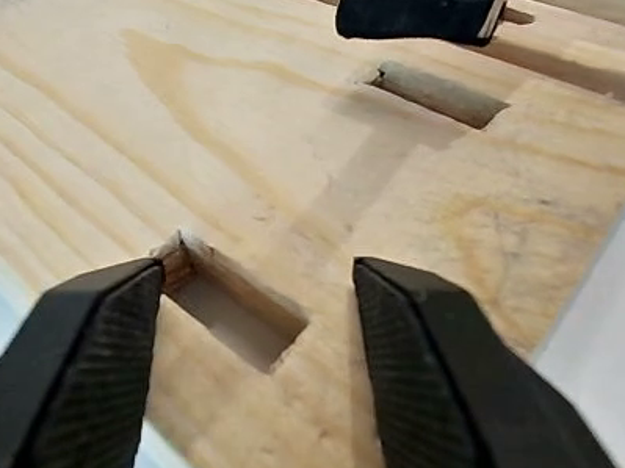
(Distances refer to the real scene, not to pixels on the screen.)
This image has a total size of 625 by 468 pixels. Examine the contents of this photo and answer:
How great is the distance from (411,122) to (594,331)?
0.231 ft

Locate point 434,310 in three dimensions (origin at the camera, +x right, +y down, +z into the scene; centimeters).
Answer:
(1.7, 1.1, 7.2)

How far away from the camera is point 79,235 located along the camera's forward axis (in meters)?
0.10

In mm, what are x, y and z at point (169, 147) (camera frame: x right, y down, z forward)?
(-39, -24, 126)

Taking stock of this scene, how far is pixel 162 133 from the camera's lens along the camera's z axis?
0.423ft

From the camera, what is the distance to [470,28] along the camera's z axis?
133 mm

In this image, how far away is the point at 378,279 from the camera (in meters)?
0.09

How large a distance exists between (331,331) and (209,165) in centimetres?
5.6

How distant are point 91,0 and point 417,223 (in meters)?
0.15

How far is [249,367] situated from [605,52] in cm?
15.4

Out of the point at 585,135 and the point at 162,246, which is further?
the point at 585,135

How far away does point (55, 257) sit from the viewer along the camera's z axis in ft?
0.33

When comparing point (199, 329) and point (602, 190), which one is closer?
point (199, 329)

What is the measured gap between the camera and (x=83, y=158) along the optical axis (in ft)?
0.40

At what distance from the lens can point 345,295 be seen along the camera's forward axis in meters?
0.10

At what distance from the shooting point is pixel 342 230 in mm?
111

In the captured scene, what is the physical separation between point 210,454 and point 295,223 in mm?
54

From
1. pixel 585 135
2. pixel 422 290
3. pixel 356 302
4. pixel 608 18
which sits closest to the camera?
pixel 422 290

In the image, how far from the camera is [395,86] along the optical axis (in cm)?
15.7

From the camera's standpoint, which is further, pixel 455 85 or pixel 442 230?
pixel 455 85

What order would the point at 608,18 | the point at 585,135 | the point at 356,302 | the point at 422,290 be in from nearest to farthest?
the point at 422,290
the point at 356,302
the point at 585,135
the point at 608,18

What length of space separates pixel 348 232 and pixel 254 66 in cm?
7.4

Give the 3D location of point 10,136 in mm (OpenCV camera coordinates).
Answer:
(-85, -28, 125)
